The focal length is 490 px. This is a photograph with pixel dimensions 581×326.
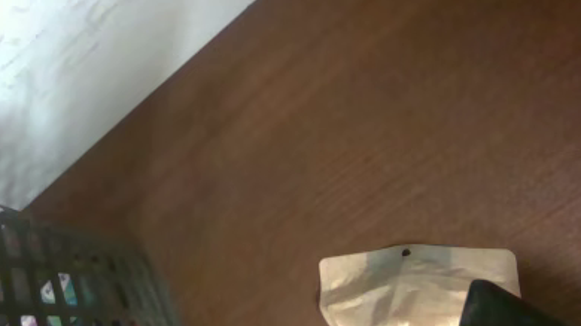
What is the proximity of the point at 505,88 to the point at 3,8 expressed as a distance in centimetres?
43.9

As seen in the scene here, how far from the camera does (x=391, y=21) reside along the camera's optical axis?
0.481 metres

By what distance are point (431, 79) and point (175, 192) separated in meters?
0.287

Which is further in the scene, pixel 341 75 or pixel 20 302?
pixel 341 75

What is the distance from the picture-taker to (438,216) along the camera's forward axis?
1.394 ft

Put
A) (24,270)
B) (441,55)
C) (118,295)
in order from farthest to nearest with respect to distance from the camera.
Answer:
(441,55)
(118,295)
(24,270)

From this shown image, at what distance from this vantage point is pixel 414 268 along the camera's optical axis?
40.0 cm

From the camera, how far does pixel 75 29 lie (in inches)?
17.60

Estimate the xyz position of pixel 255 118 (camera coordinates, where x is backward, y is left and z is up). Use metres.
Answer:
(-0.515, 0.039, 0.048)

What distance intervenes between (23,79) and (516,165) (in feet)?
1.518

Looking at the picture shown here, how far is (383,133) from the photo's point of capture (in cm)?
45.9

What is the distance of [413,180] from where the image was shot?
17.29 inches

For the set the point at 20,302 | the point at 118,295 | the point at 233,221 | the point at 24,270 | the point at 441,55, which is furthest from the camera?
the point at 233,221

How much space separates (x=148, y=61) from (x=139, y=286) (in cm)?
25.1

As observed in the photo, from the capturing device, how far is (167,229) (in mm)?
525

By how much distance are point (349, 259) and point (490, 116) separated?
0.554ft

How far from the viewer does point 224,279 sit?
1.593 ft

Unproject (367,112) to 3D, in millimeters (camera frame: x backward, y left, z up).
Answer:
(-469, -70, 48)

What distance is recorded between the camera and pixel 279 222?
0.477 metres

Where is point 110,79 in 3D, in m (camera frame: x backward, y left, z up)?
(-0.528, 0.206, 0.095)

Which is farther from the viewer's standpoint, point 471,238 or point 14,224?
point 471,238

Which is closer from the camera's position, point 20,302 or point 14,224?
point 20,302

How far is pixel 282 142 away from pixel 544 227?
231mm
